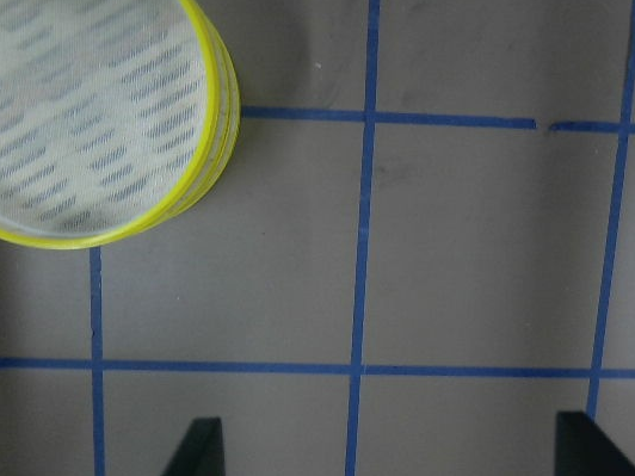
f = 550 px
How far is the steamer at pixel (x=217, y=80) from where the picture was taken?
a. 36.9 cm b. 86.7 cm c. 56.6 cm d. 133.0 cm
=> a
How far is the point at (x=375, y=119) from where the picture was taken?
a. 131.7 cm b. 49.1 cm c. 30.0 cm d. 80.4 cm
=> b
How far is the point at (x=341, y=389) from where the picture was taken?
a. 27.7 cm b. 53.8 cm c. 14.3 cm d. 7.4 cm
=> b
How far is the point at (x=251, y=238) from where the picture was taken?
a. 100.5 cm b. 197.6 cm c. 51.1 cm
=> c
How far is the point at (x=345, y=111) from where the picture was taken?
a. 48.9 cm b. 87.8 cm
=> a
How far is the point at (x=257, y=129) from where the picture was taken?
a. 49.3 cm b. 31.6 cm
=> a
